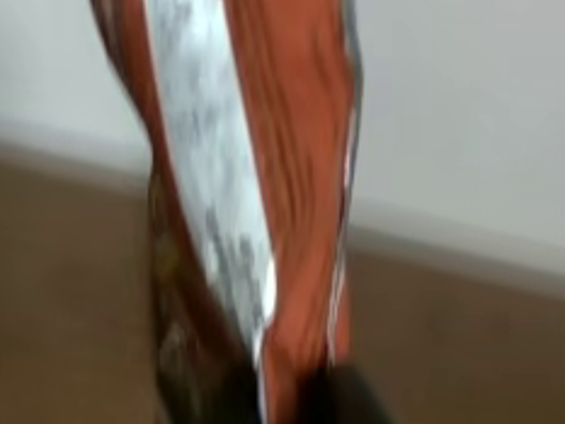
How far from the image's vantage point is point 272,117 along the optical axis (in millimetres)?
80

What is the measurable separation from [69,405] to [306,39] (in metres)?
0.433

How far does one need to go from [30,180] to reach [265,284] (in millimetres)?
489

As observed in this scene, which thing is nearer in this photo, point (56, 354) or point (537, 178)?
point (56, 354)

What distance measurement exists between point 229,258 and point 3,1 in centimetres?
42.8

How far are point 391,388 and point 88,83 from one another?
322mm

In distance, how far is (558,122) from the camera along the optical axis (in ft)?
2.104

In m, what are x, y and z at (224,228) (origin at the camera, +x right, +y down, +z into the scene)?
(-0.006, 0.002, 0.080)

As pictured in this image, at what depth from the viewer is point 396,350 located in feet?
2.114

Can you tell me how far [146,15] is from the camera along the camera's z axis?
77 mm

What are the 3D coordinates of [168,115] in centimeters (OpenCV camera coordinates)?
(-1.1, -1.0, 7.9)

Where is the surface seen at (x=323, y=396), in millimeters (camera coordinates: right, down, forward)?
(4, 19, 86)

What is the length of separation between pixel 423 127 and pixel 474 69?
0.068 m

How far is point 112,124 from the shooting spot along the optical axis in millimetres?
561

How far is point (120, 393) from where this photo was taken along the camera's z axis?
0.496 metres

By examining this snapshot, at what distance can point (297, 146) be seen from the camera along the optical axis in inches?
3.17

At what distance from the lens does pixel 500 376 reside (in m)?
0.698

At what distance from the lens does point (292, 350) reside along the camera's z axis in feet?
0.262

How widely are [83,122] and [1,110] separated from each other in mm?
56
